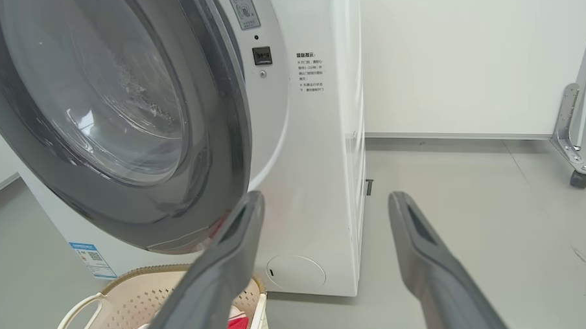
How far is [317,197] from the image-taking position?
44.6cm

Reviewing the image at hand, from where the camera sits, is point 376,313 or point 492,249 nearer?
point 376,313

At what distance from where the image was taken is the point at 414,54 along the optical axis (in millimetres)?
817

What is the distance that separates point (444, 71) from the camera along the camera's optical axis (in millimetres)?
819

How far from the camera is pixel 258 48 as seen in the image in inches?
14.55

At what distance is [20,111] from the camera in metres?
0.460

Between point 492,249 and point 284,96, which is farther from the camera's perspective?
point 492,249

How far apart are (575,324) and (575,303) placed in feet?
0.147

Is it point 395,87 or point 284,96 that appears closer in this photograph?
point 284,96

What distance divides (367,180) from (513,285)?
433mm

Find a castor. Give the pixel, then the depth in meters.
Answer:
(577,178), 0.743 meters

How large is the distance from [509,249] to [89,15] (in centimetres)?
82.8

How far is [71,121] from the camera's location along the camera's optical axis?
484 millimetres

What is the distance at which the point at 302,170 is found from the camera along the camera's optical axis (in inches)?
16.79

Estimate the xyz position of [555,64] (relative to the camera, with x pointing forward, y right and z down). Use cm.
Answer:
(73.5, 64.5, -24.7)

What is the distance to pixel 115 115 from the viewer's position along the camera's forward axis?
1.633 feet

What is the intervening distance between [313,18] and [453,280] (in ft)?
1.020

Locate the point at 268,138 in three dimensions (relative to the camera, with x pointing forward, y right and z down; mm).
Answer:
(427, -32, -35)
